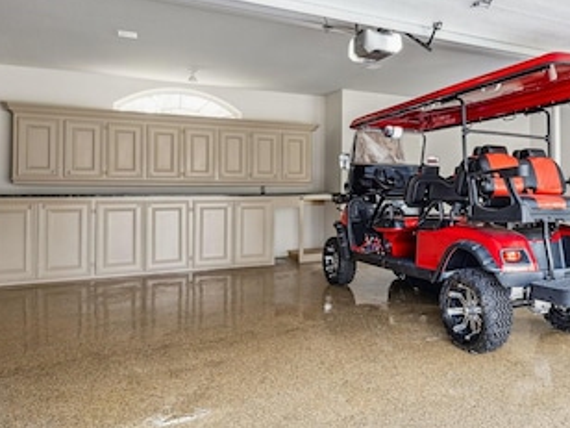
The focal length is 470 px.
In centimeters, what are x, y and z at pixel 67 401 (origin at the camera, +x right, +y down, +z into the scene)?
(-113, 99, 290)

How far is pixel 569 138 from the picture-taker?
26.7 feet

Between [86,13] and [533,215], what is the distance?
4119mm

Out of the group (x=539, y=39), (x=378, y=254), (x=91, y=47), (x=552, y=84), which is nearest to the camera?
(x=552, y=84)

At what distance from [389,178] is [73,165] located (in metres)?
3.99

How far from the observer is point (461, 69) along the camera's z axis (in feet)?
18.8

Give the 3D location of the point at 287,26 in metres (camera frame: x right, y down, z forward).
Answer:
(0.06, -1.80, 4.43)

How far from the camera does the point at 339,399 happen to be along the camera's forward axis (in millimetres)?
2698

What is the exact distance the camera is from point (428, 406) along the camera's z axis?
2.53 meters

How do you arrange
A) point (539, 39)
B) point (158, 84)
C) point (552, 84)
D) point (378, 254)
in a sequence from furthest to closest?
point (158, 84) > point (378, 254) > point (539, 39) > point (552, 84)

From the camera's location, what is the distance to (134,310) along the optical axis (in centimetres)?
484

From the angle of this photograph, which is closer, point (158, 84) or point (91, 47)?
point (91, 47)

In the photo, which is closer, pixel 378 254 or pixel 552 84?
pixel 552 84

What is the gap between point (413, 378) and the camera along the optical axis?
114 inches

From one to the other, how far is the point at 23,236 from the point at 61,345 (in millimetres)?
2721

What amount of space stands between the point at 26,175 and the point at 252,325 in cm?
380

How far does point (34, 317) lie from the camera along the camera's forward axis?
4.68 meters

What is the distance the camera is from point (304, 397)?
2.75 meters

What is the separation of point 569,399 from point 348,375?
4.21 ft

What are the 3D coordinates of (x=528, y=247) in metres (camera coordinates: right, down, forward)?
(1.69, 0.23, 3.04)

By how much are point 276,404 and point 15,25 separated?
434cm

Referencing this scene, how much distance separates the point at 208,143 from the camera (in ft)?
22.9
